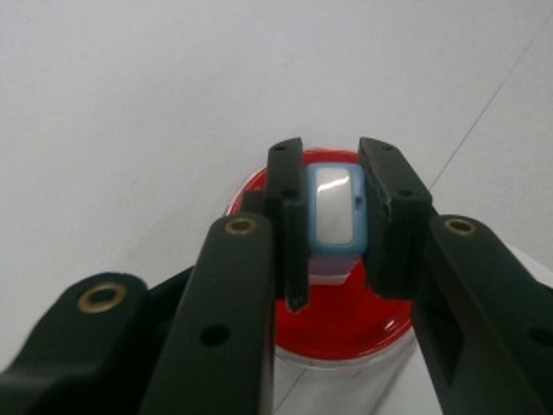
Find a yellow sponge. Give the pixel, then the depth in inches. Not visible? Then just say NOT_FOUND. NOT_FOUND
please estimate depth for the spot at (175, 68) About 6.8in.
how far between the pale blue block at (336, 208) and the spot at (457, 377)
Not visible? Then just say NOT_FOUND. It's about 1.9in.
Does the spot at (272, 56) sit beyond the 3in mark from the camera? Yep
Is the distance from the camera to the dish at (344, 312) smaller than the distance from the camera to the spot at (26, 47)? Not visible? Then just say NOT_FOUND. Yep
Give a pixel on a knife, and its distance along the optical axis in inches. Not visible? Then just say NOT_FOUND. NOT_FOUND
